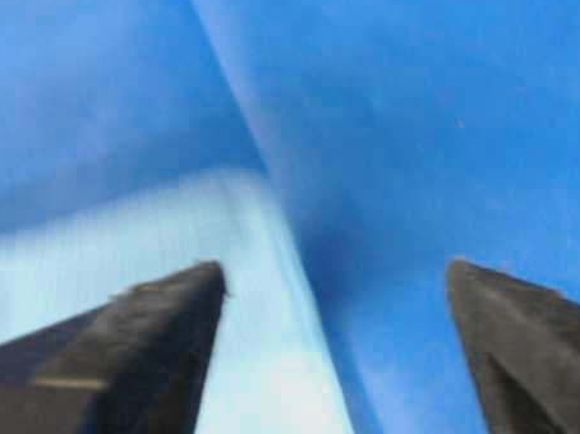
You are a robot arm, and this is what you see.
What distance separates pixel (557, 319) from the camera (centimeters)? Just the number.

11.0

depth check: pixel (114, 324) beyond pixel (110, 17)? Answer yes or no.

No

Let me know the depth of pixel (304, 378). Report lengths in centimeters. Just the number.

24.3

Distance of pixel (348, 257) from the lens (centimeters)? Just the number.

25.6

Range to pixel (395, 174) (centimeters)? Just the number.

26.4

How far does pixel (280, 255) lie from the point of view of this shot (centimeters)? Just the number.

25.4

Estimate the true distance between pixel (280, 255) and pixel (395, 174). Report lengths in centimeters. Just the number.

4.6

